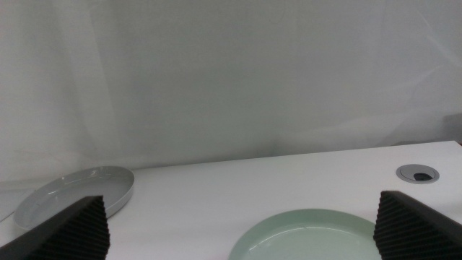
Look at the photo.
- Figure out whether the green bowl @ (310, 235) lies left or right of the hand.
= right
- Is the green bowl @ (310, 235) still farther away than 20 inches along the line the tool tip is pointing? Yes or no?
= No
